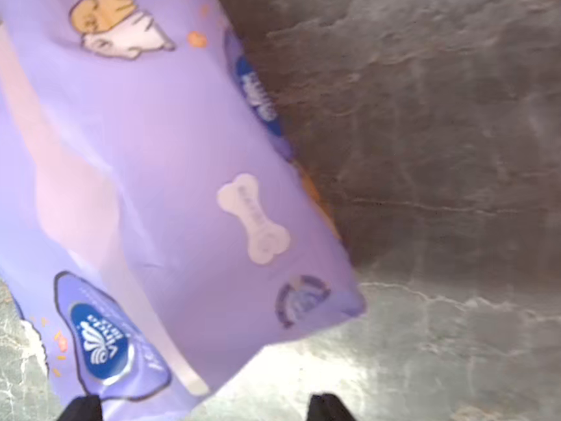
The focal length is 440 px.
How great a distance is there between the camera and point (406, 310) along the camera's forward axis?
0.180 meters

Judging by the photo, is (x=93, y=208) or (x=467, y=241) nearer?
(x=93, y=208)

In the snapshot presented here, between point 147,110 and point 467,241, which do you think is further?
point 467,241

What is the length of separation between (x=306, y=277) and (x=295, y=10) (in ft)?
0.331

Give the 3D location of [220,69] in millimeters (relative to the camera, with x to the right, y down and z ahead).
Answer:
(-17, -36, 117)

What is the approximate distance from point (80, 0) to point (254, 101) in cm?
5.7

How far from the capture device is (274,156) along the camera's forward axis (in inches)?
4.67

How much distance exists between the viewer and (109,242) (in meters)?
0.109

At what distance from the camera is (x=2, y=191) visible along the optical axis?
11.2 centimetres

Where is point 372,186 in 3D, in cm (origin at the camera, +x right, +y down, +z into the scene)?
(3.3, -0.9, 17.5)

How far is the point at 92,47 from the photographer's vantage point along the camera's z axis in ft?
0.359

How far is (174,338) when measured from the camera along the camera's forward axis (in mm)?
114

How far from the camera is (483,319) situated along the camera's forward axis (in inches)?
7.10

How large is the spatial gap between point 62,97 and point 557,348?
186mm

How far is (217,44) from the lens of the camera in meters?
0.119

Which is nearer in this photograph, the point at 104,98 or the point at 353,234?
the point at 104,98

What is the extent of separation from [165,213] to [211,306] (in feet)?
0.083

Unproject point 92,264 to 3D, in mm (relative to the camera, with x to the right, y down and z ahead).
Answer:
(-50, 13, 110)

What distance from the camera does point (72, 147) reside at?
0.352ft

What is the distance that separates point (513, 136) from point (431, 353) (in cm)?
8.0

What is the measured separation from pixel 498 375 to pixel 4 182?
181 millimetres
